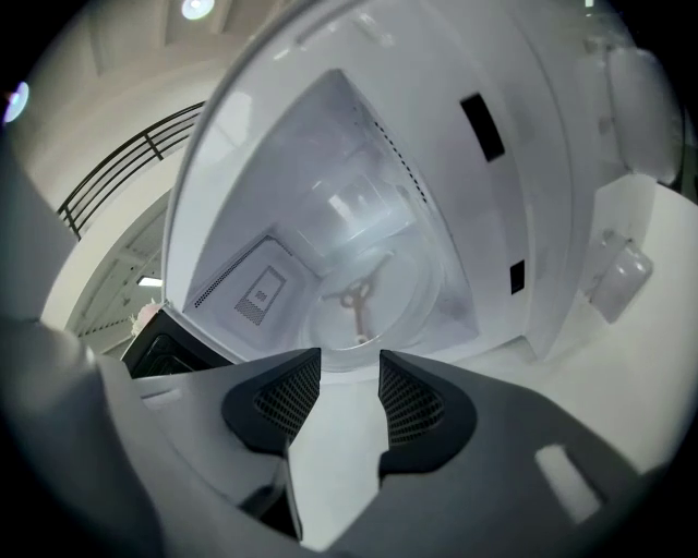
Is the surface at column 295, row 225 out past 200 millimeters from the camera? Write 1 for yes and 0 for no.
1
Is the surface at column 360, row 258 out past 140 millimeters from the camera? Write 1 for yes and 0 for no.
1
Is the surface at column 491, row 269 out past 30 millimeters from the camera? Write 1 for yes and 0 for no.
1
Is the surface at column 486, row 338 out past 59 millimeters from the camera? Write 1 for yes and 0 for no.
1
